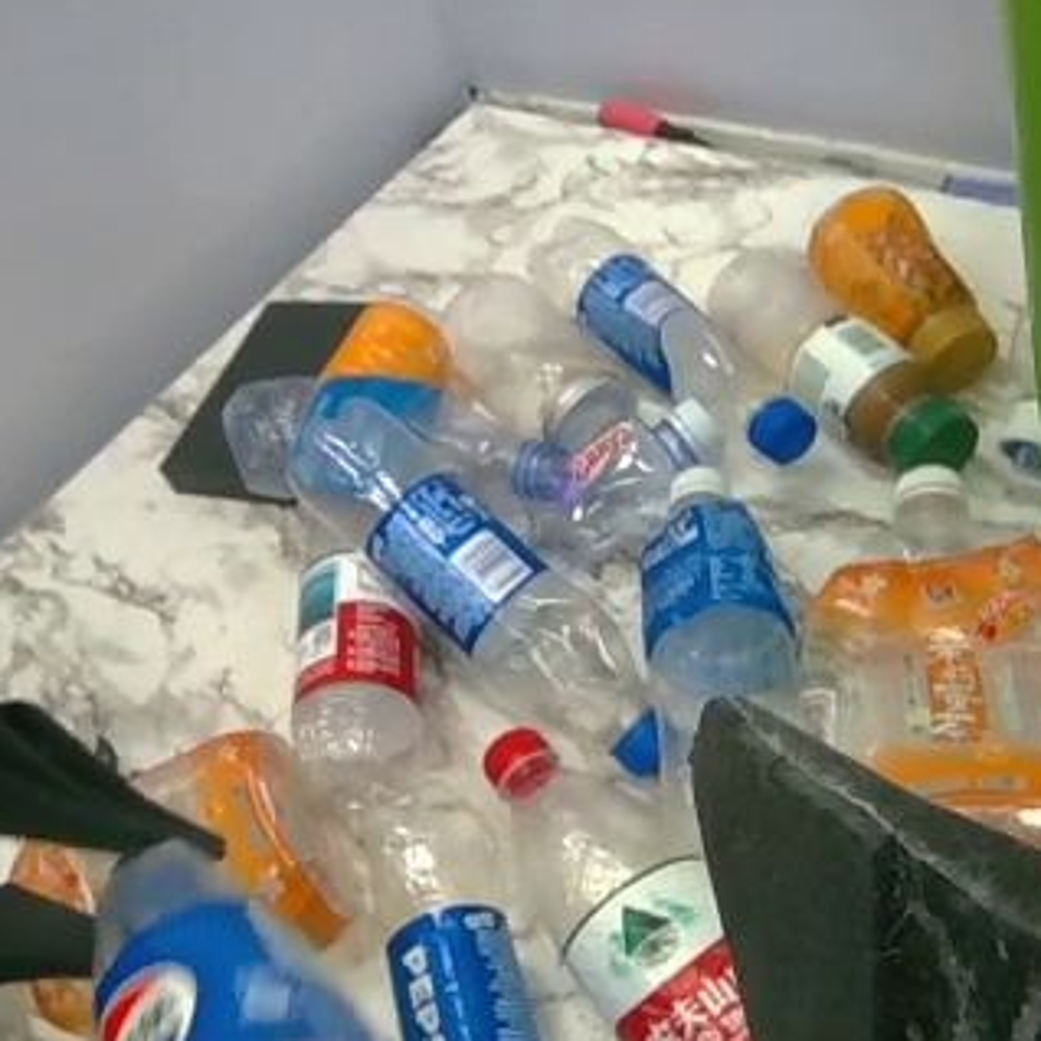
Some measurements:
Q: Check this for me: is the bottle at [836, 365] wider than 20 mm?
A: yes
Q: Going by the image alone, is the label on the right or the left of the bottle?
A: left
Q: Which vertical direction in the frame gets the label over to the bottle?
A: up
